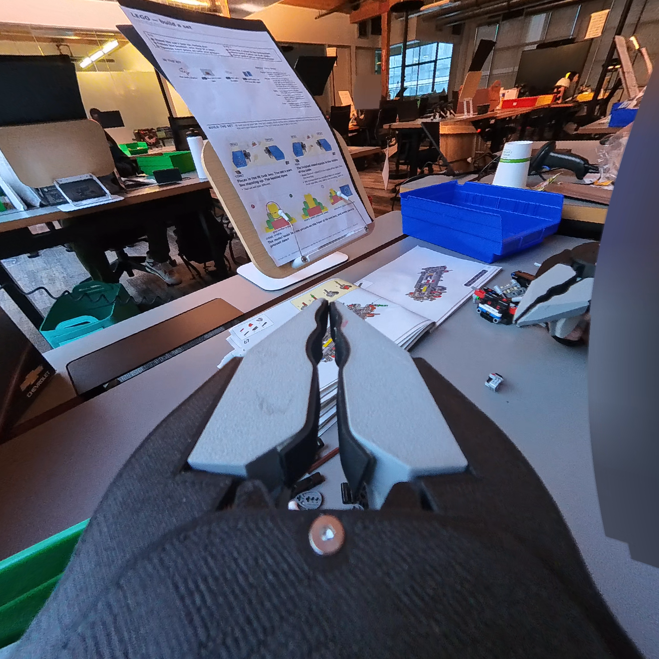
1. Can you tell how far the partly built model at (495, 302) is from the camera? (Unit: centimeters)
44.4 cm
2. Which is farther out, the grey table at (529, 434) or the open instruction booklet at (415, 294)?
the open instruction booklet
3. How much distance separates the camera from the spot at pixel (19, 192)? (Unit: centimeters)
124.1 cm
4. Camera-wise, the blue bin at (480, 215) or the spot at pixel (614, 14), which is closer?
the blue bin at (480, 215)
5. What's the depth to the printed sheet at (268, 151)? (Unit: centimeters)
50.7 cm
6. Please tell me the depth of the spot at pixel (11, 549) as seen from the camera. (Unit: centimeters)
24.7 cm
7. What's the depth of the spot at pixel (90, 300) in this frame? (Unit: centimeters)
159.4 cm
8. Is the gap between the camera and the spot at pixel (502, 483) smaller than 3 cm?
nope
